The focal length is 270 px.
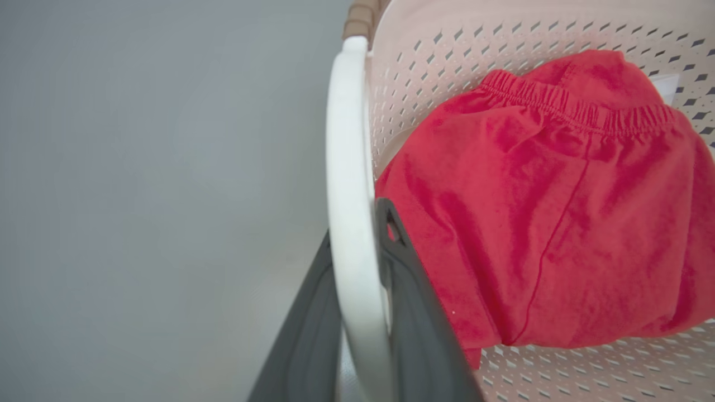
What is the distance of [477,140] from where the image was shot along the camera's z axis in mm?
167

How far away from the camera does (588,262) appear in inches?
6.18

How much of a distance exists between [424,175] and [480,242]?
53 millimetres

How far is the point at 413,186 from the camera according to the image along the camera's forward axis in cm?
17.5

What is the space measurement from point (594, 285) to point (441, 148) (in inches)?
4.81

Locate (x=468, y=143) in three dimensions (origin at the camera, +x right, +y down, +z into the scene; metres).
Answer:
(0.069, -0.029, 0.166)

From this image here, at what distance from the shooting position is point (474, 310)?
0.163 meters

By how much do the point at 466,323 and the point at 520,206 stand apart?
8.0 cm

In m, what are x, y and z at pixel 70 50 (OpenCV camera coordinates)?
(-0.392, -0.192, 0.344)

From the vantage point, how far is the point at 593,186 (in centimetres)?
16.1

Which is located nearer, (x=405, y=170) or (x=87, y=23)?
(x=405, y=170)

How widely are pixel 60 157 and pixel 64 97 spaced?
81 mm

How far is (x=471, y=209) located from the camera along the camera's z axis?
166mm

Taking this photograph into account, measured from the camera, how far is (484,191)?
169mm

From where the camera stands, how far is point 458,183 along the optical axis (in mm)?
166

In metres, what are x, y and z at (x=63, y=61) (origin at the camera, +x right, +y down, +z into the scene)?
(-0.399, -0.175, 0.342)

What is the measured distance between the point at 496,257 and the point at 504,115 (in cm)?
9.0

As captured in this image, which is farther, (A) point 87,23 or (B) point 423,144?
(A) point 87,23

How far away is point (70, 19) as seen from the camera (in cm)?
34.9

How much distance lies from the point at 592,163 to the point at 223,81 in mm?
325

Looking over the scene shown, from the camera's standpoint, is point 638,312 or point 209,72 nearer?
point 638,312
